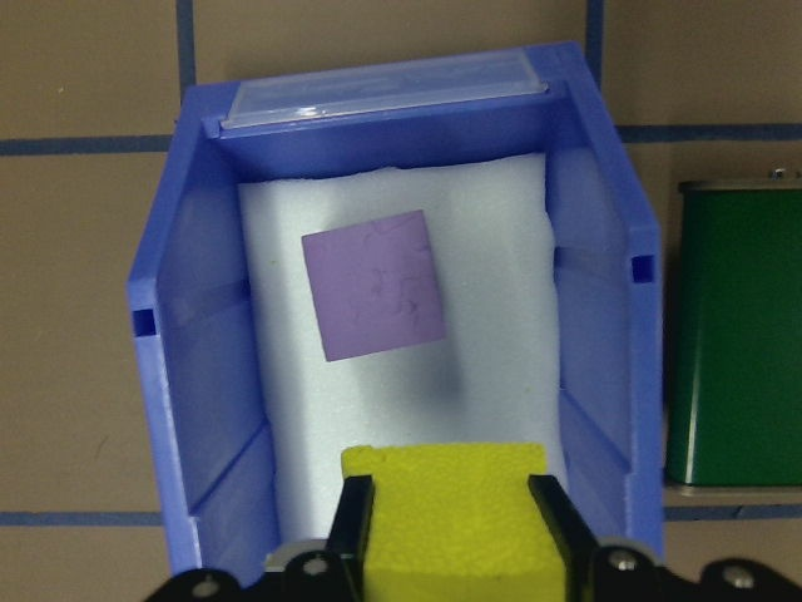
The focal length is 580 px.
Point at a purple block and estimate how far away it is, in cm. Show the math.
Position in the image: (371, 269)
Opposite edges: (361, 223), (386, 348)
Size in the image = √((386 - 361)² + (348 - 223)²) = 127 px
Real size ≈ 5.8 cm
Depth = focal length × real size / size in the image = 580 × 5.8 / 127 = 26.5 cm
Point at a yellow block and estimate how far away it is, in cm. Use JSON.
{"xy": [460, 533], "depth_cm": 13.1}
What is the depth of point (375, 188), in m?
0.309
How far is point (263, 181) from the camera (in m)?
0.314
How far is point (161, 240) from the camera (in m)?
0.231
